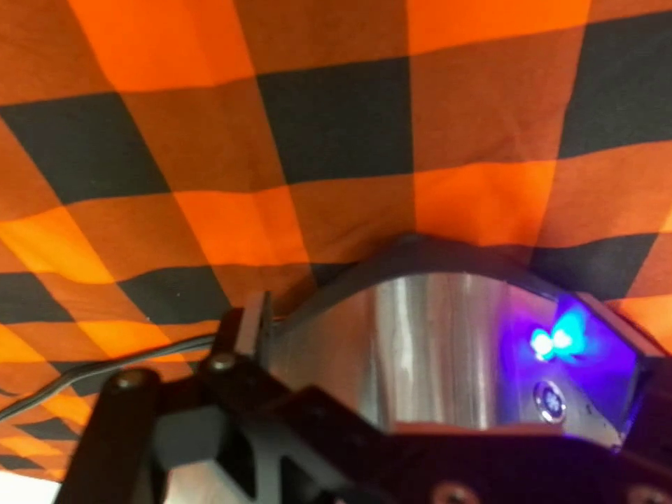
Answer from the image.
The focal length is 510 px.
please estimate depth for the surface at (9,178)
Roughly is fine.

17 cm

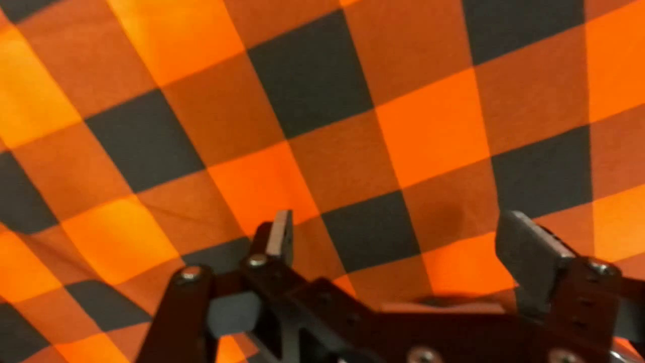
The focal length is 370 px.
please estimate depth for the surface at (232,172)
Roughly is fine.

17 cm

